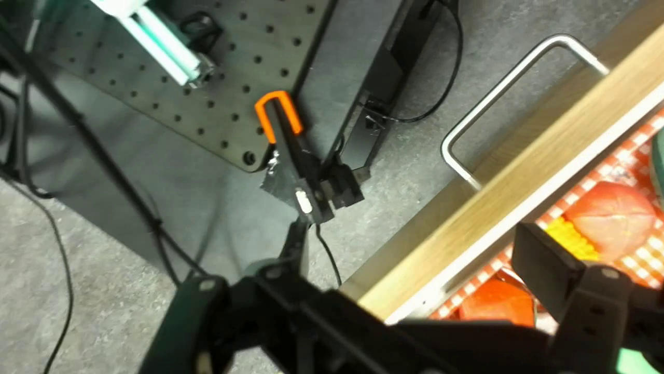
Of the surface at [428, 283] and the surface at [418, 323], the one with the larger depth is the surface at [428, 283].
When the surface at [481, 298] and the surface at [231, 174] are compared by camera distance, the farther is the surface at [231, 174].
Of the surface at [480, 339] and the surface at [166, 34], the lower depth value goes to the surface at [480, 339].
In the real scene, the surface at [248, 96] and the surface at [166, 34] are separated by 0.08 m, point to point.
Measured point to point, the surface at [231, 174] and the surface at [418, 323] are 0.27 m apart.
The scene depth at the surface at [248, 96] is 0.31 m.
